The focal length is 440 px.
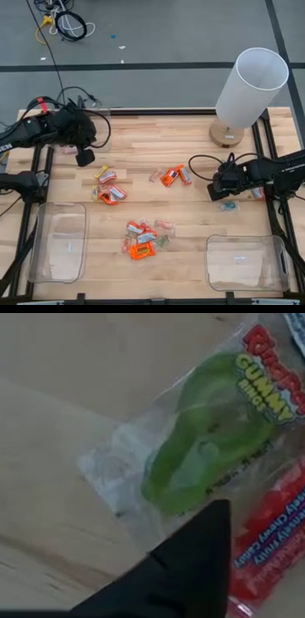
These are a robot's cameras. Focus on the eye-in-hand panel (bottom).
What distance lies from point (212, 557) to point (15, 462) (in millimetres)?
82

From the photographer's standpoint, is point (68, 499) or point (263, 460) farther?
point (68, 499)

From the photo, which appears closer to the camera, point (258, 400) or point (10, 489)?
point (258, 400)

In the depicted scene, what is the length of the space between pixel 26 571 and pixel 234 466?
74mm

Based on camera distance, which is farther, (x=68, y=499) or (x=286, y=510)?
(x=68, y=499)

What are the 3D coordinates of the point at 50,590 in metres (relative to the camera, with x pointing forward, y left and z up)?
(0.146, 0.030, -0.038)

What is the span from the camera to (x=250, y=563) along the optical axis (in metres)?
0.118

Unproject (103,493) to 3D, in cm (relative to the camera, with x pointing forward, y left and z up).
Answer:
(13.3, 1.3, -0.8)

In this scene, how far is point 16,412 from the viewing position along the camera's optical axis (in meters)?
0.137

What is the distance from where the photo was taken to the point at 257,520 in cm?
11.6

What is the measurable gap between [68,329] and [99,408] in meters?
0.023

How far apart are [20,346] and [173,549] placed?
0.083 m

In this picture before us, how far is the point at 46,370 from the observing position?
0.131 meters

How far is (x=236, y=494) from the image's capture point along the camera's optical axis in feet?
0.388

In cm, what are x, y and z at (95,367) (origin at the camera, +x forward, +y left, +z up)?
(12.6, 1.5, 2.7)

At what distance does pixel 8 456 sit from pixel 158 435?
0.155 ft

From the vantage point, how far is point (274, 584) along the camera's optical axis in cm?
11.9

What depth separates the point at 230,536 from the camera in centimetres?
9.3

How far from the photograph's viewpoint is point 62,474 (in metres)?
0.136

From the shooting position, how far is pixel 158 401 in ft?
0.400
